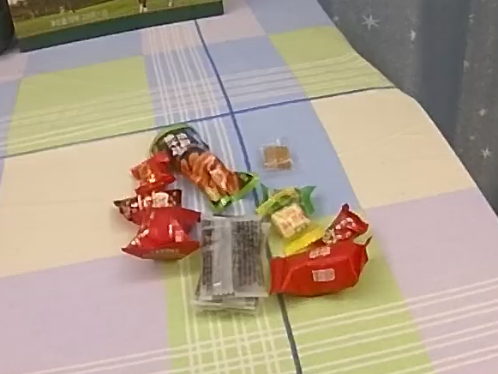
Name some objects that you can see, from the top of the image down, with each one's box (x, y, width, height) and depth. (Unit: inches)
red snack packet: [130, 152, 45, 42], 20.3 in
red snack packet: [114, 188, 68, 35], 19.1 in
red snack packet: [321, 203, 48, 41], 17.2 in
red snack packet: [122, 207, 78, 54], 17.1 in
clear plastic packet: [195, 217, 75, 94], 16.1 in
red snack packet: [270, 239, 98, 57], 15.8 in

